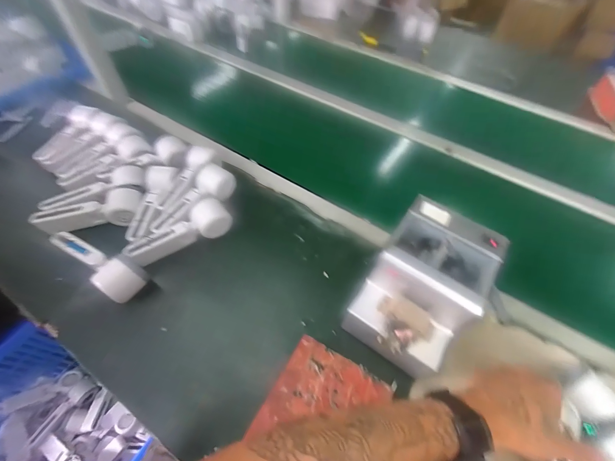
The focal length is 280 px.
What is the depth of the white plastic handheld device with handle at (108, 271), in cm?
44.8
